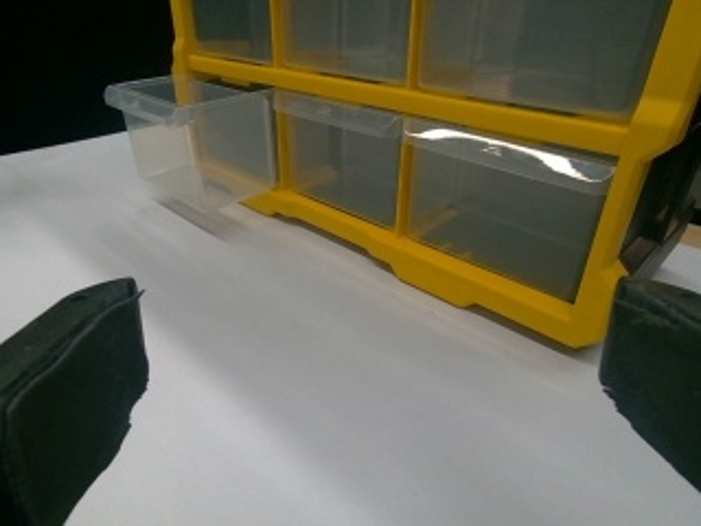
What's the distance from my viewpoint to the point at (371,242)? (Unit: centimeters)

33 centimeters

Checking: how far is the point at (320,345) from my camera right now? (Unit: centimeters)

27 centimeters

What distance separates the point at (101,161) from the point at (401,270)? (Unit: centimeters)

39 centimeters

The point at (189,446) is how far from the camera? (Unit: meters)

0.20 meters

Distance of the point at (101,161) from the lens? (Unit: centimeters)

52 centimeters

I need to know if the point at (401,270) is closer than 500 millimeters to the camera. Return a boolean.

true

